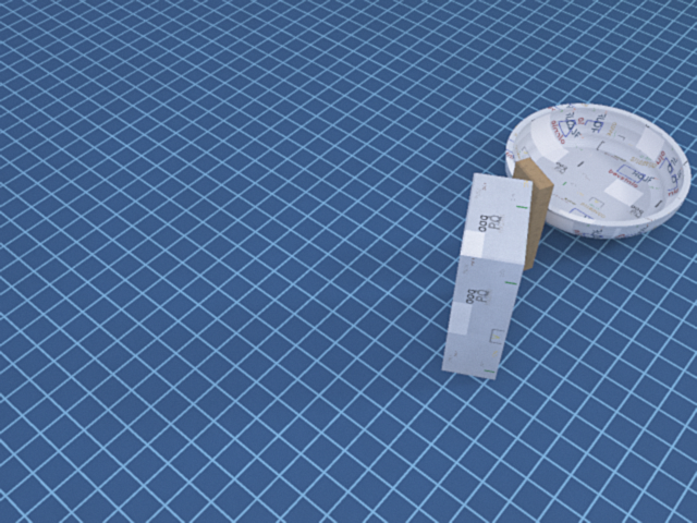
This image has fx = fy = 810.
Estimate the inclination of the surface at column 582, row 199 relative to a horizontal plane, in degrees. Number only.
0
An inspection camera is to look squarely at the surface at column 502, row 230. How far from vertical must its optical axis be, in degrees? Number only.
0
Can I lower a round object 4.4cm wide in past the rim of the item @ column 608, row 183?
Yes
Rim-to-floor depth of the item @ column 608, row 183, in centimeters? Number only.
2.0
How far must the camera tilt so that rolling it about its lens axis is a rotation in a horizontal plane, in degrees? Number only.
41
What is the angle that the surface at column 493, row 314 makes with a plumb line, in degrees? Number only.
0
